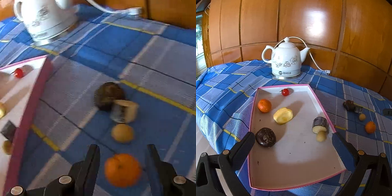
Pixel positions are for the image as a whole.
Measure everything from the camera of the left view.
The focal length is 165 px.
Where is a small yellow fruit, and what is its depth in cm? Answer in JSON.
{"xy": [122, 132], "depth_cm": 21.2}
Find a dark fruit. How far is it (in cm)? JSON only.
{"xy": [109, 96], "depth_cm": 24.2}
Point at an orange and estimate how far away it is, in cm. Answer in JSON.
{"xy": [123, 170], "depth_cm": 16.9}
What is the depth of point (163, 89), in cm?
26.2
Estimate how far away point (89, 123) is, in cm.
24.7
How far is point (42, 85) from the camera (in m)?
0.30
